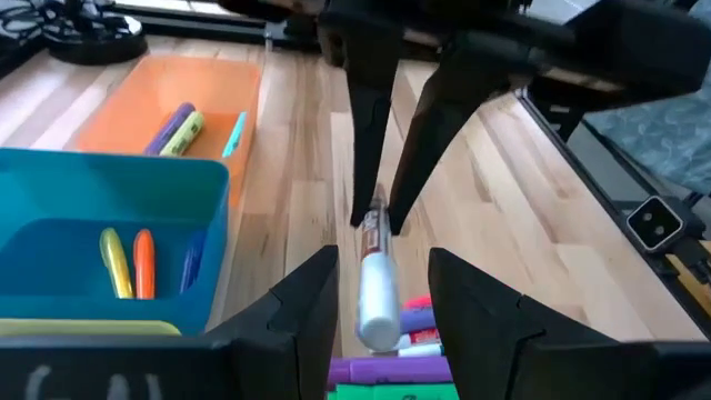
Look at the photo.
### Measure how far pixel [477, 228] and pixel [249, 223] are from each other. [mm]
225 mm or so.

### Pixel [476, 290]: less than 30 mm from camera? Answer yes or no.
No.

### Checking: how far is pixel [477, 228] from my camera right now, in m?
I'd say 0.368 m.

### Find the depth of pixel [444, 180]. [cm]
41.8 cm, roughly.

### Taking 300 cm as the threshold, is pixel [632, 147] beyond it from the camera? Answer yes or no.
No.

